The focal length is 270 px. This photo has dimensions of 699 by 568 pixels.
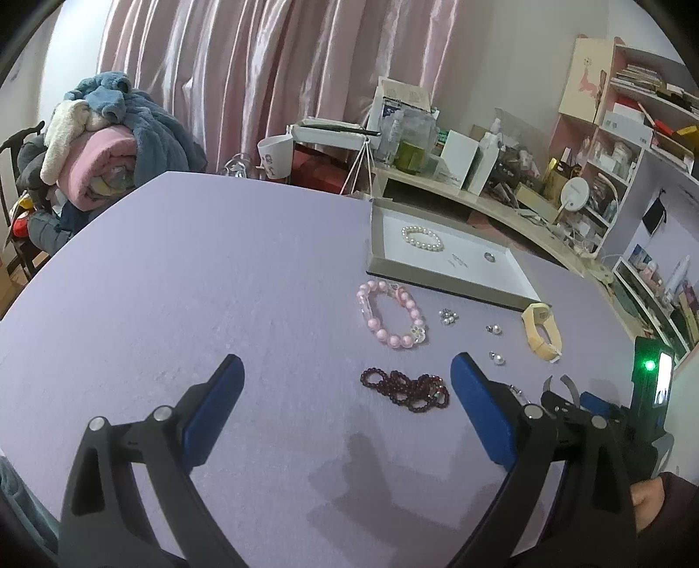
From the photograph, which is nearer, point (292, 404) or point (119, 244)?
point (292, 404)

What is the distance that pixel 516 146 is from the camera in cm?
90.1

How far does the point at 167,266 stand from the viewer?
0.252 meters

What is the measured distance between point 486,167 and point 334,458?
3.127 feet

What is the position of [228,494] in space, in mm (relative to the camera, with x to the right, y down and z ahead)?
(-75, 131, 118)

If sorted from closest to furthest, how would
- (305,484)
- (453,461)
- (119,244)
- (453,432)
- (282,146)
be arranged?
(305,484) < (453,461) < (453,432) < (119,244) < (282,146)

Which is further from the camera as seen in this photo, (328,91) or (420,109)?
(328,91)

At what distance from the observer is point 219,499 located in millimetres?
113

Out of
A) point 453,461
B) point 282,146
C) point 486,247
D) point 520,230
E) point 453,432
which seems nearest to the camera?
point 453,461

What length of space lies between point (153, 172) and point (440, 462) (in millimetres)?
998

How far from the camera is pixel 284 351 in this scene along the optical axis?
0.704 feet

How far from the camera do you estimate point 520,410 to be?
66 mm

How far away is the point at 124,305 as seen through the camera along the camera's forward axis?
19.9 centimetres

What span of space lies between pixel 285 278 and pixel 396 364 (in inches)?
5.71

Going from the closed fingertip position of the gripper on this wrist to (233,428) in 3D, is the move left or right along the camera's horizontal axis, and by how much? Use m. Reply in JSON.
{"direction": "left", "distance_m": 0.079}

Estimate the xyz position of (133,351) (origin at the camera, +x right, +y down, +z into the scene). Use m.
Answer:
(-0.182, 0.056, 0.169)

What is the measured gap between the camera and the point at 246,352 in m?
0.204

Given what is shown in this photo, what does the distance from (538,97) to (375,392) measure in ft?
4.807

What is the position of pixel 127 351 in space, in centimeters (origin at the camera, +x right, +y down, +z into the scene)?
(-19.0, 5.6, 16.7)

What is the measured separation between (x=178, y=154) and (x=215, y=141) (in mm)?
201

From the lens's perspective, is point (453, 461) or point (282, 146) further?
point (282, 146)

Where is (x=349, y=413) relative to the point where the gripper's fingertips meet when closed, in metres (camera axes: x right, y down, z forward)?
(0.001, 0.061, 0.054)

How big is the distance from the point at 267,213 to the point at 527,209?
1.044 m

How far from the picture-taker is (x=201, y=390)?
7.7 centimetres

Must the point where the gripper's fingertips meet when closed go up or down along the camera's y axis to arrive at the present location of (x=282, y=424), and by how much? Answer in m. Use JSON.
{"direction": "down", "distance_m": 0.063}

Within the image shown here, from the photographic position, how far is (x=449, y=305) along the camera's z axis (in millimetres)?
310

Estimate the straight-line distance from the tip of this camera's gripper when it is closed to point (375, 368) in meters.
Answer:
0.096
